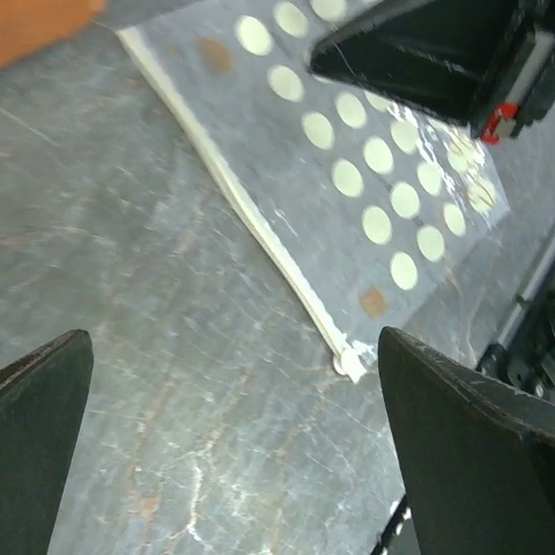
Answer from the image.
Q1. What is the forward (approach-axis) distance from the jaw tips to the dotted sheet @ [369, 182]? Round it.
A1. 9 in

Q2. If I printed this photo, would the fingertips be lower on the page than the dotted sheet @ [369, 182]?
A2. Yes

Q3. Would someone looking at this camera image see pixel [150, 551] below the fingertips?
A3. Yes

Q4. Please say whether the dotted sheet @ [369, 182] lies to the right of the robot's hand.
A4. Yes

